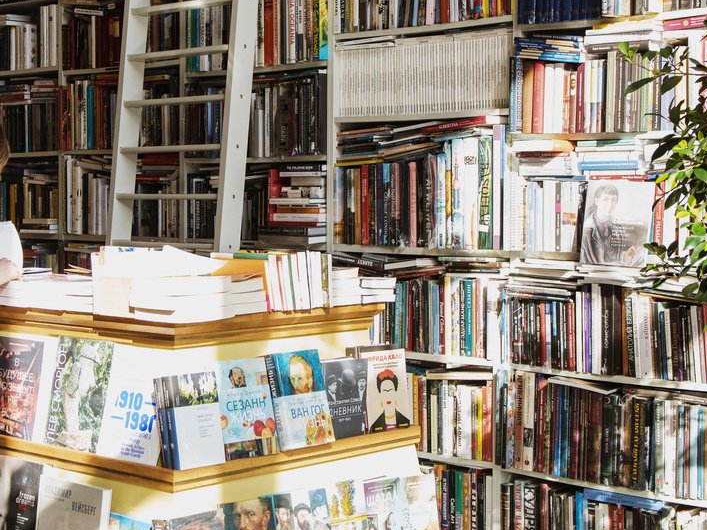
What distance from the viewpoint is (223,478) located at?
109 inches

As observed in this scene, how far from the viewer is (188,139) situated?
534 cm

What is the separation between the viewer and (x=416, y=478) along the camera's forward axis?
10.6 feet

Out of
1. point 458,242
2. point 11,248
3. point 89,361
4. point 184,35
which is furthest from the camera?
point 184,35

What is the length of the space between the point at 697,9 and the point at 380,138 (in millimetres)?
1304

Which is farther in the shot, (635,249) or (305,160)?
(305,160)

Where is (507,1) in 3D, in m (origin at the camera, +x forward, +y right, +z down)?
(4.36, 0.56, -0.96)

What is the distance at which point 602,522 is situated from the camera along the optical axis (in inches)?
164

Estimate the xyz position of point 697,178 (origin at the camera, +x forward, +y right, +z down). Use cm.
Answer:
(267, 75, -19)

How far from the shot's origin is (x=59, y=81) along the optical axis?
19.4 ft

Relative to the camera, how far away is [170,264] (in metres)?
3.09

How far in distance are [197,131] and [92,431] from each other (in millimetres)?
2621

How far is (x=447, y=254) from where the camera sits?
15.0 ft

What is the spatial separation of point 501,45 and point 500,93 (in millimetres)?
176

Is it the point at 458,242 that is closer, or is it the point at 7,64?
the point at 458,242

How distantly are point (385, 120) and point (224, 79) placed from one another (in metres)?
1.01

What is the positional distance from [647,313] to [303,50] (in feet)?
5.93

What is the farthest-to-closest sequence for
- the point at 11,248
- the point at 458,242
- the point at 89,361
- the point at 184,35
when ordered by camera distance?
1. the point at 184,35
2. the point at 458,242
3. the point at 11,248
4. the point at 89,361

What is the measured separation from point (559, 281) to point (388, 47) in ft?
3.78

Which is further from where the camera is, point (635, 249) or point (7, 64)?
point (7, 64)

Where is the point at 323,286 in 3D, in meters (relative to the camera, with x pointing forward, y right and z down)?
(3.08, -0.08, 0.05)

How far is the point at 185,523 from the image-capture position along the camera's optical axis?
269 cm

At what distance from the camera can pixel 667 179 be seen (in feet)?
9.39
